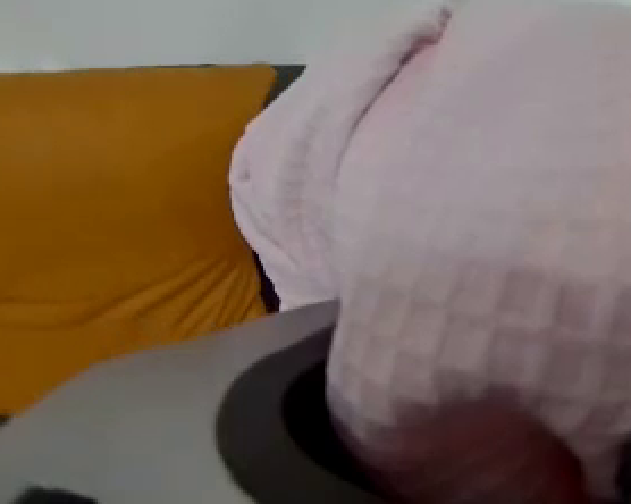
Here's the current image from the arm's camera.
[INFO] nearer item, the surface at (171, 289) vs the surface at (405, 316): the surface at (405, 316)
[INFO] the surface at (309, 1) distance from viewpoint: 19 inches
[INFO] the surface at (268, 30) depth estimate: 20 inches
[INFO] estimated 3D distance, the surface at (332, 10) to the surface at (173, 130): 14 inches
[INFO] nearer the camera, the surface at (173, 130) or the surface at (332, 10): the surface at (173, 130)
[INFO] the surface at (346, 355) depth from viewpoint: 3 inches
